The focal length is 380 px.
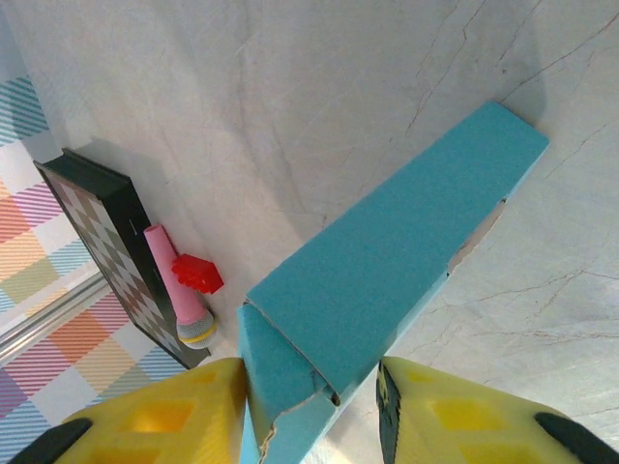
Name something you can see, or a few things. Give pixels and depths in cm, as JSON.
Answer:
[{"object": "pink stick", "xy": [179, 280], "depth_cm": 45.4}]

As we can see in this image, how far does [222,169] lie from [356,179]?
0.127 meters

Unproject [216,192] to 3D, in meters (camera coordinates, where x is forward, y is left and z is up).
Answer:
(0.329, 0.077, 0.035)

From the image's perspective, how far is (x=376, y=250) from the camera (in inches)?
3.86

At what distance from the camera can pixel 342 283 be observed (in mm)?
91

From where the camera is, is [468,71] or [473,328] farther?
[473,328]

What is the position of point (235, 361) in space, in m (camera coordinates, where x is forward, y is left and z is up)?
(0.086, 0.016, -0.029)

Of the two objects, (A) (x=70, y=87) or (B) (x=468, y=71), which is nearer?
(B) (x=468, y=71)

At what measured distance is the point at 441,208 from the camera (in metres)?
0.111

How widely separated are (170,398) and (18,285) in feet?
2.672

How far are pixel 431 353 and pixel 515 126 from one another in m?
0.175

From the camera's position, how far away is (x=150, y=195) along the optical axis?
16.82 inches

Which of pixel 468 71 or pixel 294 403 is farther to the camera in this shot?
pixel 468 71

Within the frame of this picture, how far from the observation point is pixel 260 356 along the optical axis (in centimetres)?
8.1

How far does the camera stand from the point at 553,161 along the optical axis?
0.485 ft

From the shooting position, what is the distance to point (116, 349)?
0.814m

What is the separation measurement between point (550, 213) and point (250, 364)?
144 millimetres

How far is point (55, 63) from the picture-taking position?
1.276ft
